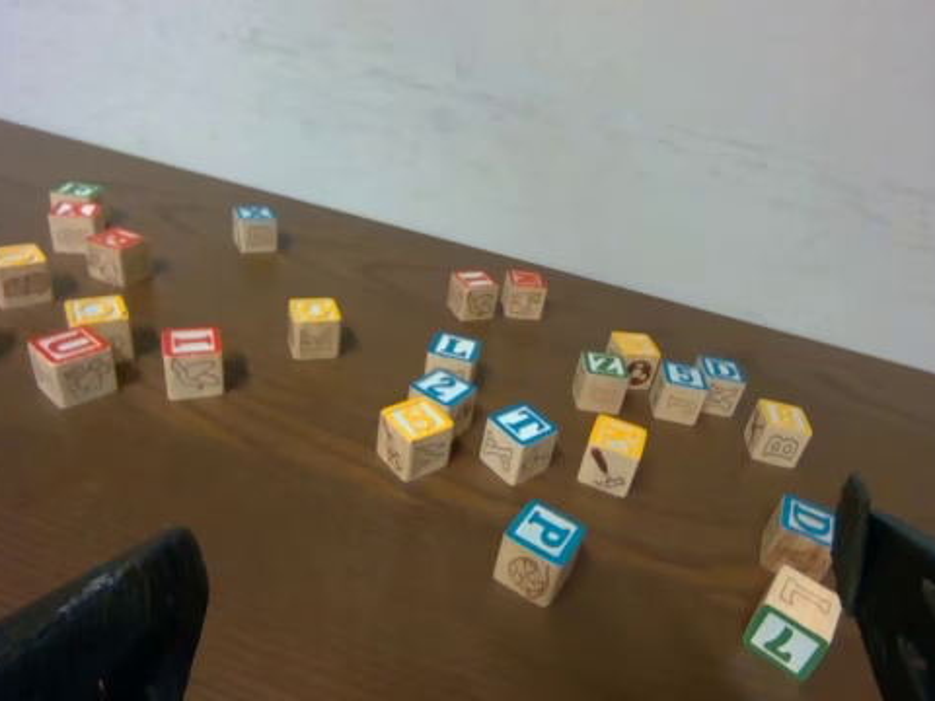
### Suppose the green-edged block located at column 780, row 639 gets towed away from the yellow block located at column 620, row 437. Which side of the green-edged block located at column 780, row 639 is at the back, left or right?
Left.

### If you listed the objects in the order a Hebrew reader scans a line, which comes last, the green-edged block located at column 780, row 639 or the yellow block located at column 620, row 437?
The yellow block.

